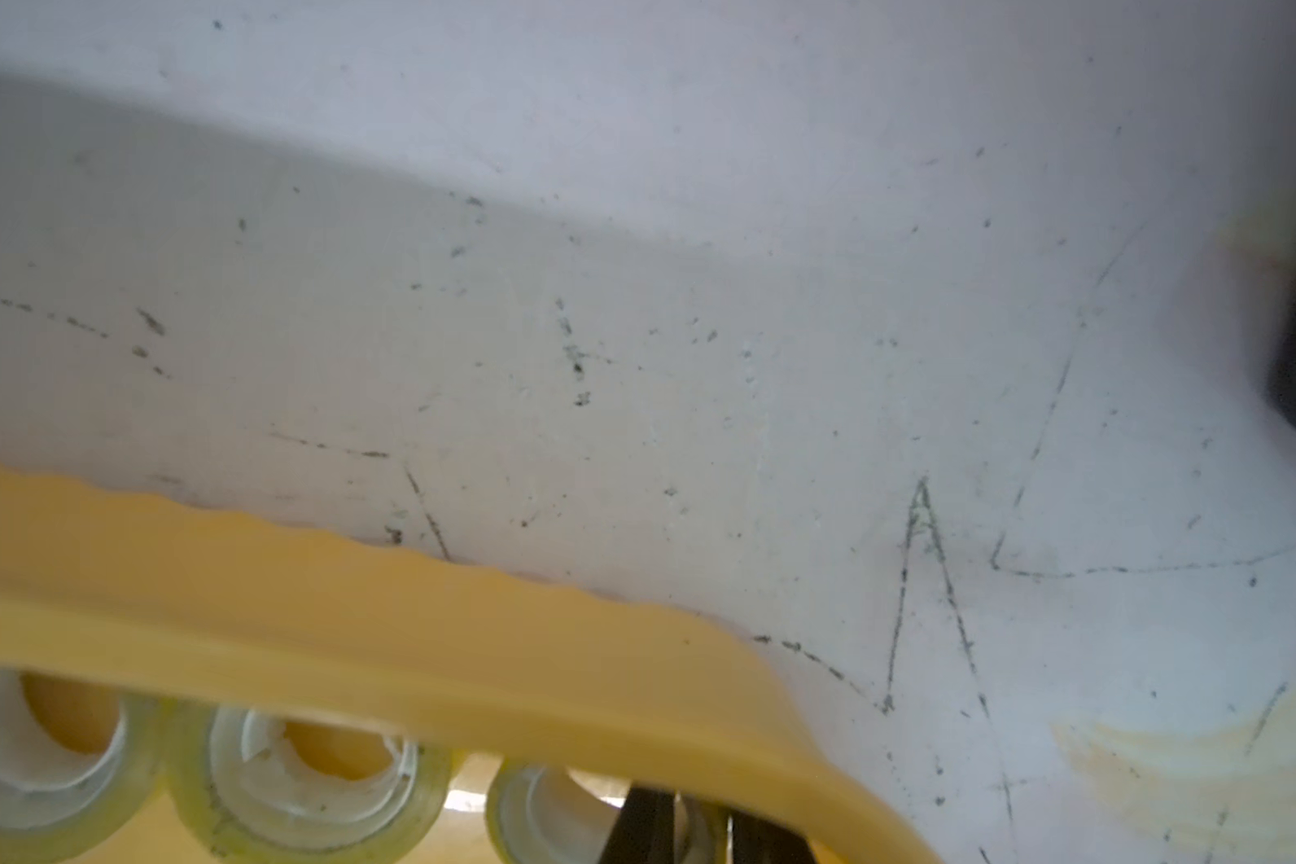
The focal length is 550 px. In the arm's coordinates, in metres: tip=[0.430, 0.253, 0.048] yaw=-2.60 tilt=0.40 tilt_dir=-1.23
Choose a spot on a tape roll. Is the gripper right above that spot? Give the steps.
Tape roll: pixel (295, 825)
Spot straight below the gripper: (689, 708)
Error right in the picture ≈ -0.074 m
Error up in the picture ≈ -0.010 m
Picture right, in the arm's axes = (cos(yaw), sin(yaw)) = (cos(-2.60), sin(-2.60)) = (-0.857, -0.516)
Picture up, in the arm's axes = (-sin(yaw), cos(yaw)) = (0.516, -0.857)
Move = error right × picture right + error up × picture up = -0.074 × (-0.857, -0.516) + (-0.010) × (0.516, -0.857) = (0.058, 0.047) m
Goal = tip + move = (0.430, 0.253) + (0.058, 0.047) = (0.488, 0.300) m
Distance to move = √(0.058² + 0.047²) = 0.075 m
Lined up (within 0.02 m)? 0.075 ≥ 0.02, so no
